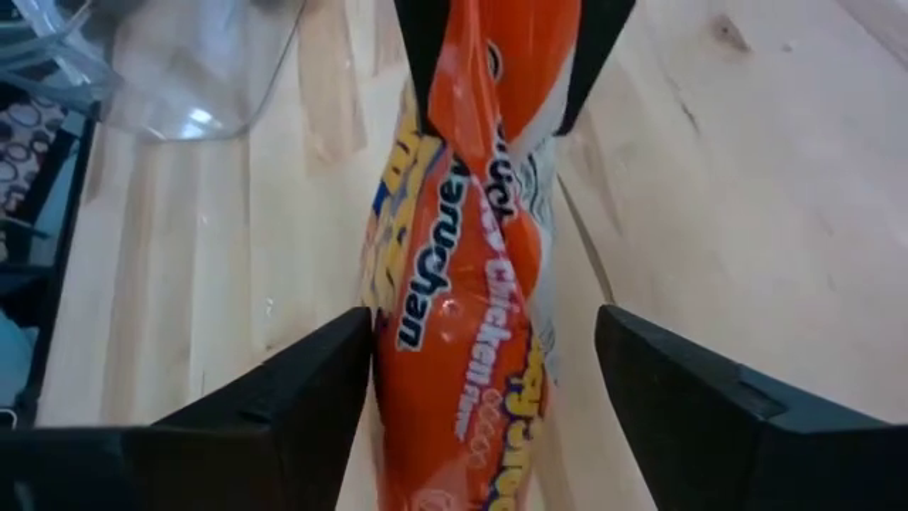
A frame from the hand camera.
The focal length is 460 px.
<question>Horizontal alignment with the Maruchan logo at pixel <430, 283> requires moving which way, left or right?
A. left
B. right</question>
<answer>A</answer>
